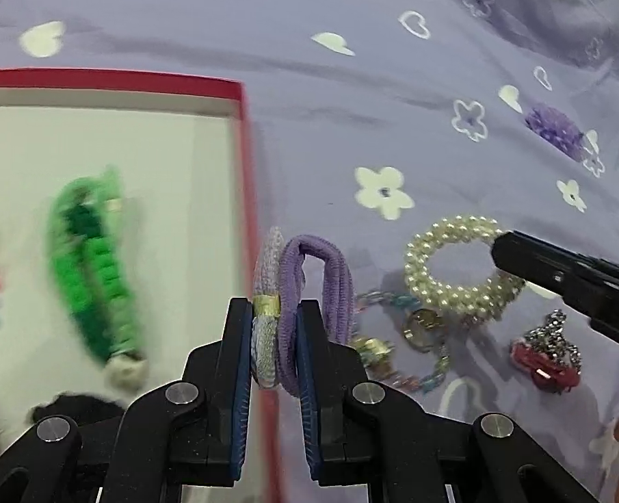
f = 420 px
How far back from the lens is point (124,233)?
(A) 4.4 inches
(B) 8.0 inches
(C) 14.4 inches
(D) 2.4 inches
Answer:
(B)
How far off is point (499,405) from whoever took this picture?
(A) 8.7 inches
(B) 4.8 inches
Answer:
(A)
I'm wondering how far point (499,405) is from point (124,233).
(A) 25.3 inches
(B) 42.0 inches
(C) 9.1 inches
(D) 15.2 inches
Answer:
(C)
